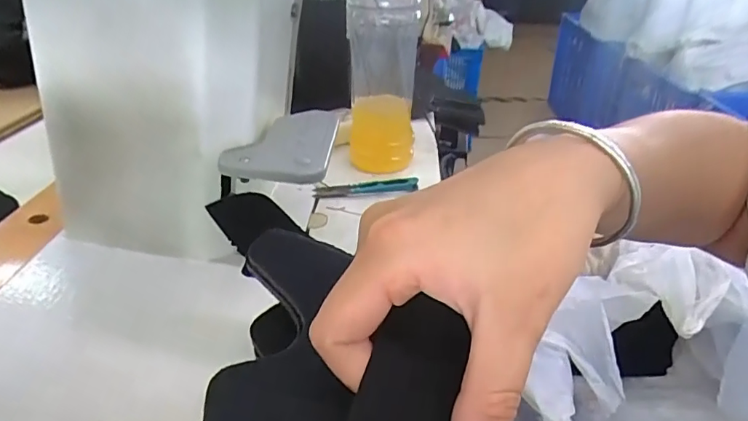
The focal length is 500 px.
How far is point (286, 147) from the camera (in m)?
0.35
